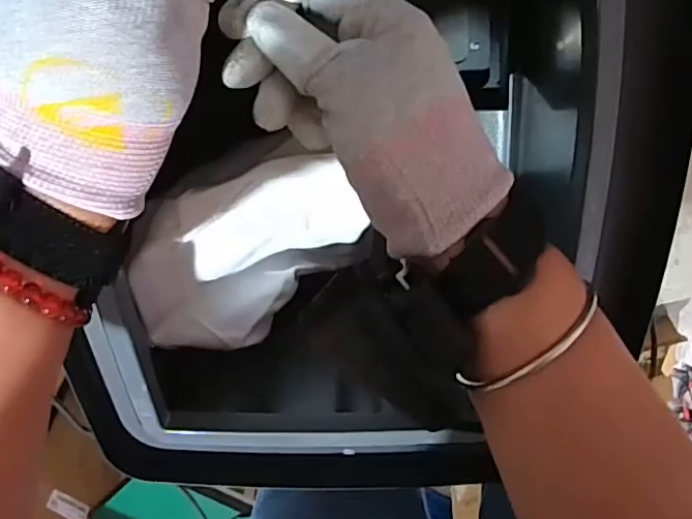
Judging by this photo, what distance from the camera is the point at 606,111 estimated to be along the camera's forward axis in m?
0.27

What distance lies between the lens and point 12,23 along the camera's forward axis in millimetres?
161

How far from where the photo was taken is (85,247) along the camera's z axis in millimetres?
200

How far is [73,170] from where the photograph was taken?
0.603ft

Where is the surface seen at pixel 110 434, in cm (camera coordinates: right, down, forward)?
(-15.1, 11.7, 38.7)

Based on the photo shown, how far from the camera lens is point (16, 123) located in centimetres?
17.6

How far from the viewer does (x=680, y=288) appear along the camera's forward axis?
1.06m

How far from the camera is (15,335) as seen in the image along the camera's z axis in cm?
18.7

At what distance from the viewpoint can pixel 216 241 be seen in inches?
16.60

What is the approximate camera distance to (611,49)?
0.26m
